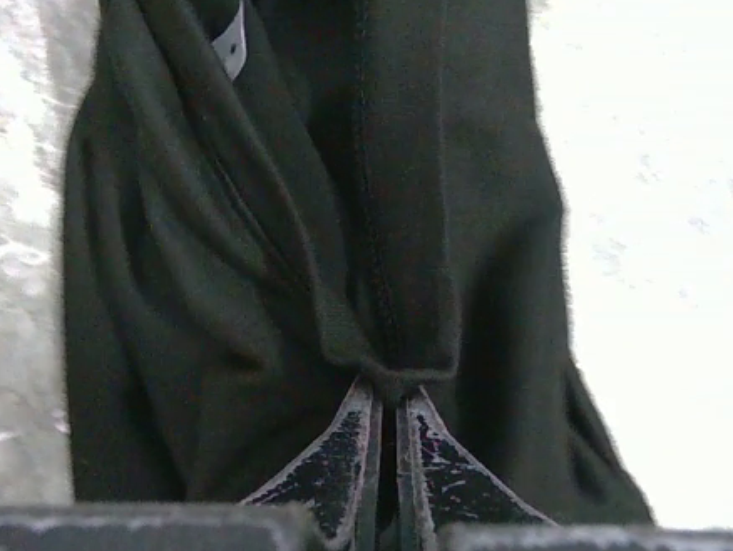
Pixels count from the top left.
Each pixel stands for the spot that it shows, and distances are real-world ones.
point <9, 248> → point <124, 491> length ... 0.078 m
point <342, 332> camera range ... 0.166 m
point <554, 128> observed depth ... 0.238 m
viewer distance to point <124, 491> ... 0.180 m
direct distance point <342, 332>–point <328, 185> ... 0.040 m
